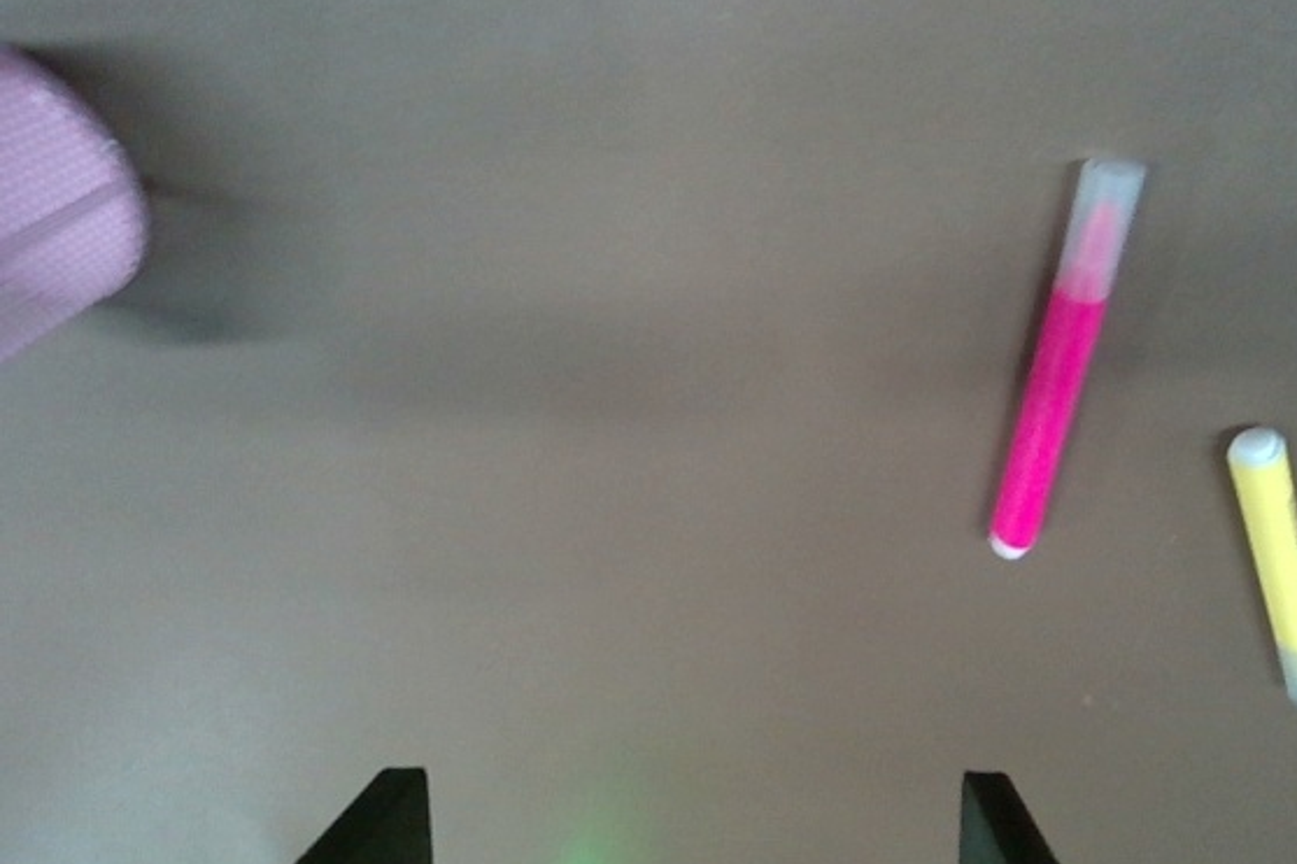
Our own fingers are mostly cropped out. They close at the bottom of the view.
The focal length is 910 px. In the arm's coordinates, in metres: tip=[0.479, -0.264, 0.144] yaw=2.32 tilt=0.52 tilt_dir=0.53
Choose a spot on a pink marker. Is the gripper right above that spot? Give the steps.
Pink marker: pixel (1109, 185)
Spot straight below the gripper: (776, 402)
Gap right in the image ≈ 0.089 m
Gap up in the image ≈ 0.074 m
Image right, in the arm's axes = (cos(yaw), sin(yaw)) = (cos(2.32), sin(2.32)) = (-0.681, 0.732)
Image up, in the arm's axes = (-sin(yaw), cos(yaw)) = (-0.732, -0.681)
Move = gap right × image right + gap up × image up = 0.089 × (-0.681, 0.732) + 0.074 × (-0.732, -0.681) = (-0.115, 0.015) m
New position = tip + move = (0.479, -0.264) + (-0.115, 0.015) = (0.364, -0.249) m
Distance to move = √((-0.115)² + 0.015²) = 0.116 m
Lined up (within 0.02 m)? 0.116 ≥ 0.02, so no
